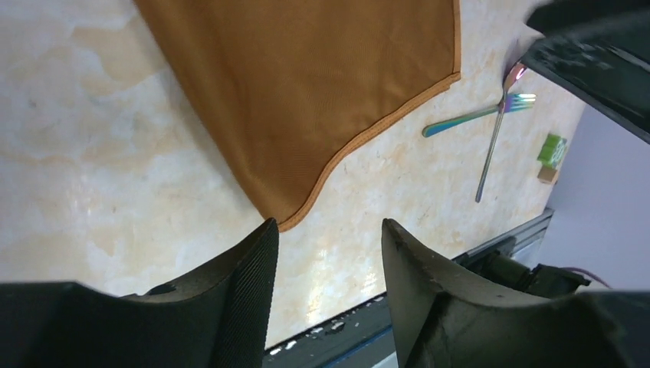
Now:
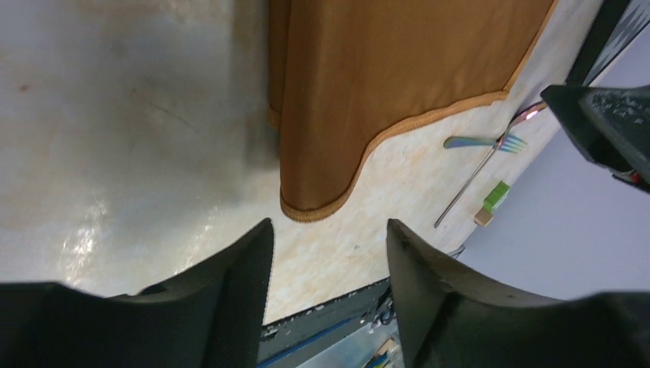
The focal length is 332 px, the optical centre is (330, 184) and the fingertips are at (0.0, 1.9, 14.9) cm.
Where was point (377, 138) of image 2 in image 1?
[334, 158]
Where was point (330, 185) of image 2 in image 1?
[292, 204]
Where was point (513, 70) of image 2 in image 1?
[453, 55]
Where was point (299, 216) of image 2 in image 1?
[280, 228]
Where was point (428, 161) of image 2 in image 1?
[414, 152]
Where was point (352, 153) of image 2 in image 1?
[310, 176]
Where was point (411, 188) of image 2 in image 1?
[413, 178]
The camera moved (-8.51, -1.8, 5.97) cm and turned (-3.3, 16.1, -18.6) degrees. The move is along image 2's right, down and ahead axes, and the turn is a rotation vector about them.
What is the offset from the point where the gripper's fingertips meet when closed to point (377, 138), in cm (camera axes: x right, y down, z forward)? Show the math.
Match in image 1: (334, 158)
Lens distortion: small
Without the rotation = (334, 158) rotated by (3.3, -16.1, 18.6) degrees = (252, 125)
Parallax in x = 252 - 377 = -125 px
Pixels from centre = 252 - 330 = -78 px
Depth = (focal length * move right - pixels from centre * move ahead) / parallax = (332 * (-8.51) - (-78) * 5.97) / (-125) = (-2825.32 - (-465.66)) / (-125) = -2359.66 / (-125) = 18.9 cm
Right of the camera = (x - centre x) * depth / focal length = (377 - 330) * 18.9 / 332 = 2.7 cm
Down from the camera = (y - centre y) * depth / focal length = (138 - 184) * 18.9 / 332 = -2.6 cm
From the fingertips = (right, down, depth) - fingertips = (2.7, -2.6, 18.9) - (0.0, 1.9, 14.9) = (2.7, -4.5, 4.0) cm
Between the fingers? no
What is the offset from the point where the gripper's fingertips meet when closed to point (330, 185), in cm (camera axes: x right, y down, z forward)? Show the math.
Match in image 1: (292, 204)
Lens distortion: small
Without the rotation = (292, 204) rotated by (3.3, -16.1, 18.6) degrees = (192, 156)
Parallax in x = 192 - 330 = -138 px
Pixels from centre = 192 - 330 = -138 px
Depth = (focal length * move right - pixels from centre * move ahead) / parallax = (332 * (-8.51) - (-138) * 5.97) / (-138) = (-2825.32 - (-823.86)) / (-138) = -2001.46 / (-138) = 14.5 cm
Right of the camera = (x - centre x) * depth / focal length = (330 - 330) * 14.5 / 332 = 0.0 cm
Down from the camera = (y - centre y) * depth / focal length = (185 - 184) * 14.5 / 332 = 0.0 cm
From the fingertips = (right, down, depth) - fingertips = (0.0, 0.0, 14.5) - (0.0, 1.9, 14.9) = (0.0, -1.9, -0.4) cm
Between the fingers? maybe
